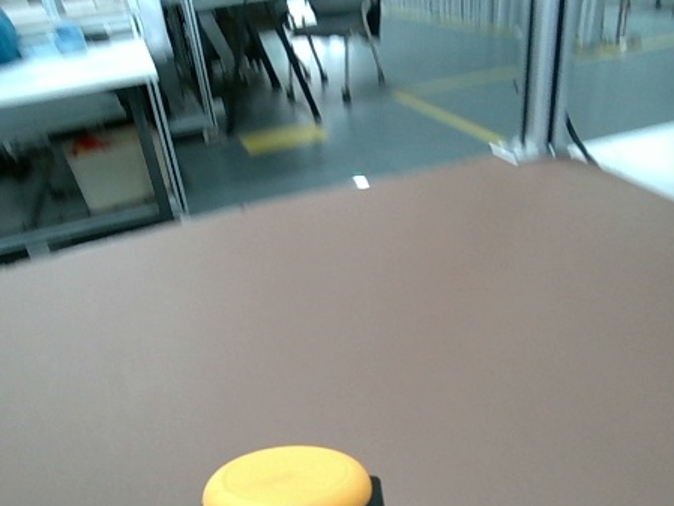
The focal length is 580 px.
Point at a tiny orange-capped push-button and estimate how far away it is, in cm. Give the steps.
Location: (287, 499)
Endpoints: (203, 499), (368, 499)
Size in the image = 368 - 203 = 165 px
True size ≈ 3.6 cm
Depth = focal length × true size / size in the image = 580 × 3.6 / 165 = 12.7 cm
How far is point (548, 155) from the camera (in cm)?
61.1
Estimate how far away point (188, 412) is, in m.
0.35
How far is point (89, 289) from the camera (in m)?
0.48
